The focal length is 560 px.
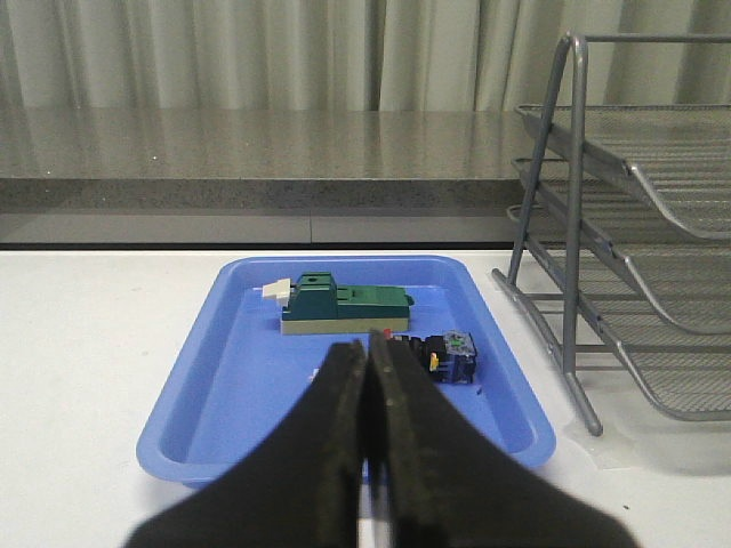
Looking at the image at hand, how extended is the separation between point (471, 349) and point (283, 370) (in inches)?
6.22

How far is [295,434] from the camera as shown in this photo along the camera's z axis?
3.17 inches

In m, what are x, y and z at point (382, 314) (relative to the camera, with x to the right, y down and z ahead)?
(0.015, 0.062, 0.529)

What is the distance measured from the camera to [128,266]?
2.236 feet

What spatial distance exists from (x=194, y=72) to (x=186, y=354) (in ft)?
3.057

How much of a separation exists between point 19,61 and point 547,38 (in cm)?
108.7

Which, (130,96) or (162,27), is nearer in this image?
(162,27)

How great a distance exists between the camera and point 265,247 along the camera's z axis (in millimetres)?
744

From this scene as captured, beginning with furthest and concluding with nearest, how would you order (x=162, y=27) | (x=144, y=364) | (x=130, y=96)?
(x=130, y=96) > (x=162, y=27) > (x=144, y=364)

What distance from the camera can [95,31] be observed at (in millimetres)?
1153

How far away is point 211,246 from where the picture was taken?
2.426 ft

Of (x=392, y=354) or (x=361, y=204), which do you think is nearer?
(x=392, y=354)

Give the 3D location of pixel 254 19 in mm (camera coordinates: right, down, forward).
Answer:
(-233, -474, 1169)

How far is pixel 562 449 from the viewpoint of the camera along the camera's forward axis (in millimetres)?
395

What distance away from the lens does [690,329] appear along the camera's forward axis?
13.21 inches

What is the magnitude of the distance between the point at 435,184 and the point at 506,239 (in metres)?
0.125

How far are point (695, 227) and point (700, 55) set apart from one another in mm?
1008

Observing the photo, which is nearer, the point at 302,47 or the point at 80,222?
the point at 80,222

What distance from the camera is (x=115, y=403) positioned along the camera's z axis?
0.439 metres

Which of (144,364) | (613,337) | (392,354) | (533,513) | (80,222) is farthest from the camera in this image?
(80,222)

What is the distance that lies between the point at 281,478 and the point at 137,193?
69.6cm

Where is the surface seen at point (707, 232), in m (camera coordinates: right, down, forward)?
(0.202, -0.010, 0.334)

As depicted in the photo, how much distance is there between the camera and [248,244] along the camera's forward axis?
2.430 feet
